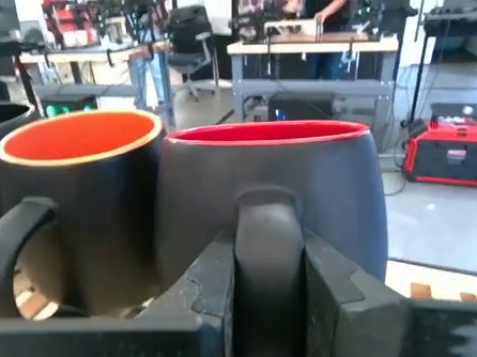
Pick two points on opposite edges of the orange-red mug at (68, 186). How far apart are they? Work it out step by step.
Actual size ≈ 11.6 cm
Edge pixels: (64, 308), (71, 113)
Apparent size = √((71 − 64)² + (308 − 113)²) = 195 px
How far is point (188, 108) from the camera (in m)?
3.92
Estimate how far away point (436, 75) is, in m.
3.93
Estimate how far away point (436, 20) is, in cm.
237.2
